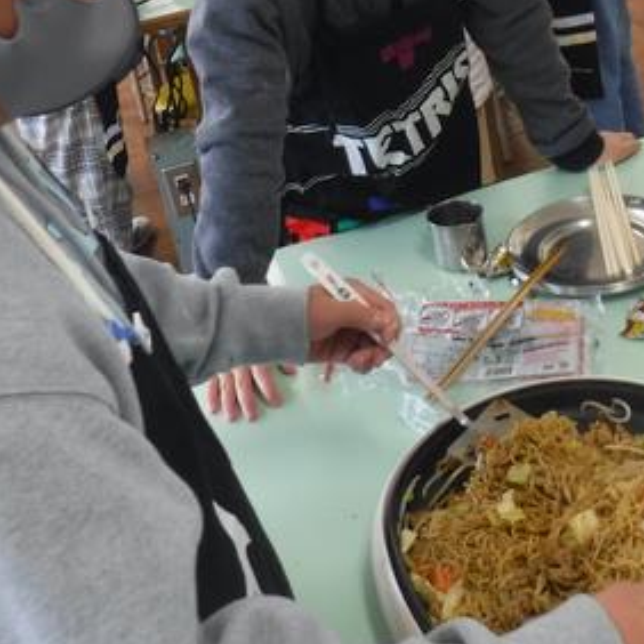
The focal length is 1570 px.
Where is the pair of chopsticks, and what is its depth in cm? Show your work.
Location: (501, 318)
Edges: (441, 387), (562, 247)
Apparent span = √((562 - 441)² + (387 - 247)²) = 185 px
Actual span ≈ 17.5 cm
Depth = focal length × actual span / apparent span = 1570 × 17.5 / 185 = 148.5 cm
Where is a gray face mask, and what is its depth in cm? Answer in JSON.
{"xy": [53, 44], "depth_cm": 99.6}
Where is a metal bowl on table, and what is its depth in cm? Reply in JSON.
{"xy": [588, 252], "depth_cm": 165.4}
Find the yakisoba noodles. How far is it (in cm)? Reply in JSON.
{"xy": [581, 521], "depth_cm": 121.8}
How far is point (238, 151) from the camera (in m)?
1.600
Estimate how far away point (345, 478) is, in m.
1.368
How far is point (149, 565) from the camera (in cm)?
86.0
